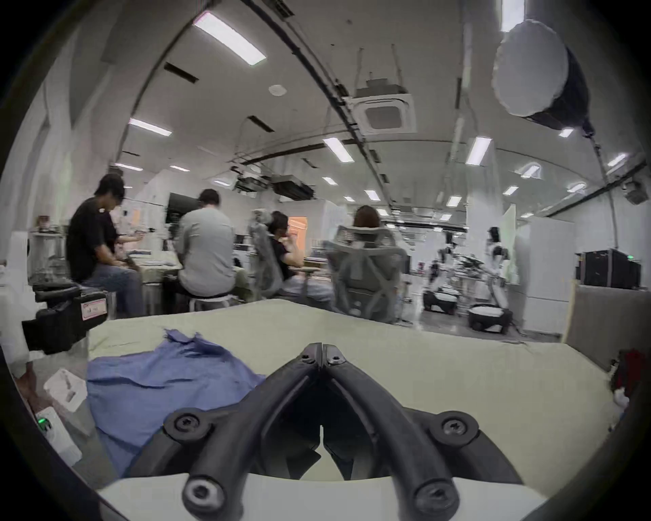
Please determine whether the spot at (220, 140) is closer to the camera than the spot at (255, 246). Write 1 for yes and 0 for no. 0
Please determine whether the spot at (458, 201) is closer to the camera than the spot at (233, 313). Write 1 for yes and 0 for no. 0
Please determine whether the spot at (176, 188) is closer to the camera than the spot at (455, 200). Write 1 for yes and 0 for no. 1
Range to the spot at (396, 157) in centimetres? Just the number. 604
